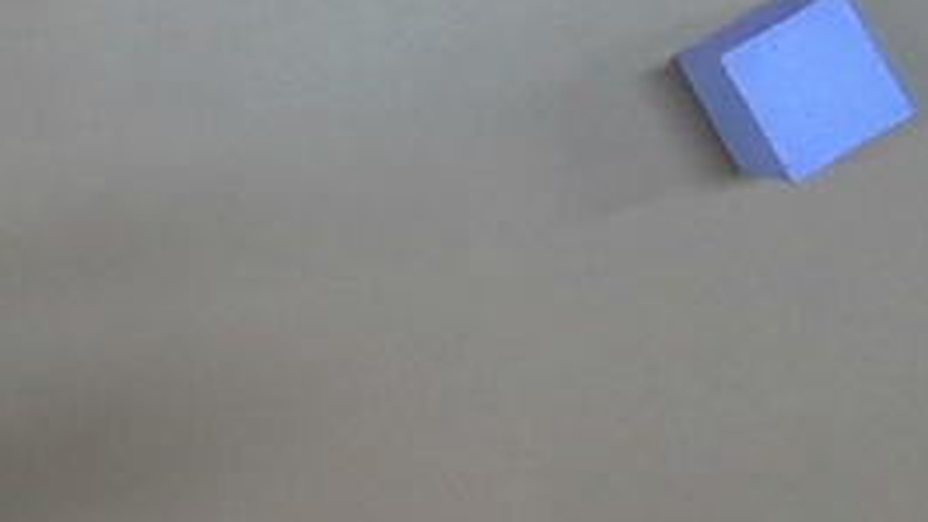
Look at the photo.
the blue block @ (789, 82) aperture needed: 7.1 centimetres
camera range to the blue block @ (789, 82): 54.9 centimetres
